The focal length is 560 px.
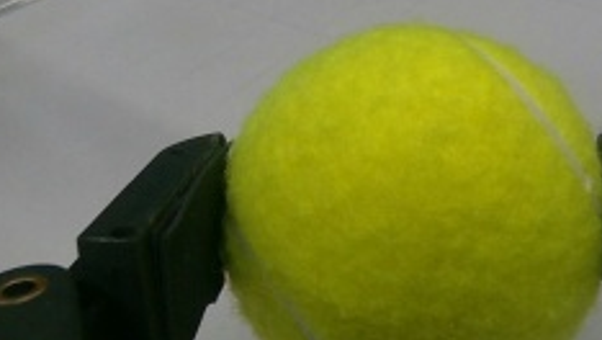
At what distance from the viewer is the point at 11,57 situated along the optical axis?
0.996ft

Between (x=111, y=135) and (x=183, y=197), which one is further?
(x=111, y=135)

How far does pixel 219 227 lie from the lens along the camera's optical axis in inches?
3.29

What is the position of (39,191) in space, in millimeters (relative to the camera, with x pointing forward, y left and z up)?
(229, 100, -8)

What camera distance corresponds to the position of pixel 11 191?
23.1 cm

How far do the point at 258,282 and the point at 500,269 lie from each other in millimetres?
31

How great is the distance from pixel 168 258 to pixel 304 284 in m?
0.016

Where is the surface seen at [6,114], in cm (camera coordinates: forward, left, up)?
(26.8, 13.2, 2.5)

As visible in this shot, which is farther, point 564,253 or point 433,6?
point 433,6

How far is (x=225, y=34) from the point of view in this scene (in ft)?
0.998

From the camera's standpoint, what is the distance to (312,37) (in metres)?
0.294

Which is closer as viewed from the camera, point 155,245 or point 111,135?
point 155,245

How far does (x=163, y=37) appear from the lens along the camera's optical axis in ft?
1.009

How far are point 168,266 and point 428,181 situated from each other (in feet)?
0.105

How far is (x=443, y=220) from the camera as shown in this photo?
2.36 inches

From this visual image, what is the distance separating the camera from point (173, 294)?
0.231ft
